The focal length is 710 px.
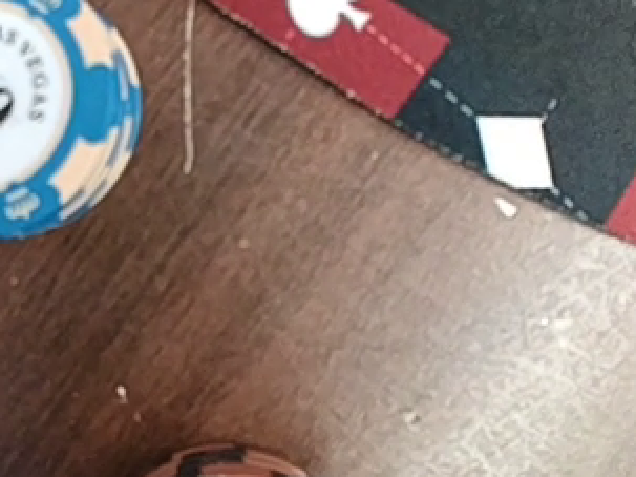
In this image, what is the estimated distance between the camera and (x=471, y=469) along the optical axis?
12.1 cm

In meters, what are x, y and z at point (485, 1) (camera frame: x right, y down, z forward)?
(0.030, -0.040, 0.116)

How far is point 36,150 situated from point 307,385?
5.7 centimetres

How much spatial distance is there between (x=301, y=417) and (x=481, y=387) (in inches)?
1.26

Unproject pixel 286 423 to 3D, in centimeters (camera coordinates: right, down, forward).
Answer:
(-0.5, 3.1, 11.4)

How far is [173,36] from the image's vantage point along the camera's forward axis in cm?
10.8

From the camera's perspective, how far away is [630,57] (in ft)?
0.40

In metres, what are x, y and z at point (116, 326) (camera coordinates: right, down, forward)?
(-0.032, 0.014, 0.109)

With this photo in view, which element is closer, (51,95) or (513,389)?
(51,95)

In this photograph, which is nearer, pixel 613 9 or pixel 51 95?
pixel 51 95

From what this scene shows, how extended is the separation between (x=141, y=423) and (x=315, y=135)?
5.5 centimetres

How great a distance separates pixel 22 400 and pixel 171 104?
0.05 meters

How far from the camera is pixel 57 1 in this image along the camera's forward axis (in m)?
0.09

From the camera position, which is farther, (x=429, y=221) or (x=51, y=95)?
(x=429, y=221)

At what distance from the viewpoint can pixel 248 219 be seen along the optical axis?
0.11m

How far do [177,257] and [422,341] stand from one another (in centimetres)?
4.3

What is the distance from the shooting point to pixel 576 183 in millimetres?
120

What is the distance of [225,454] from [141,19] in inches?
2.78

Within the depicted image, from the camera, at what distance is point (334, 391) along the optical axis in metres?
0.12

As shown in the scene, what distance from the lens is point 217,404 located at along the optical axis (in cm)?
11.2

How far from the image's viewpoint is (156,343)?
0.361ft
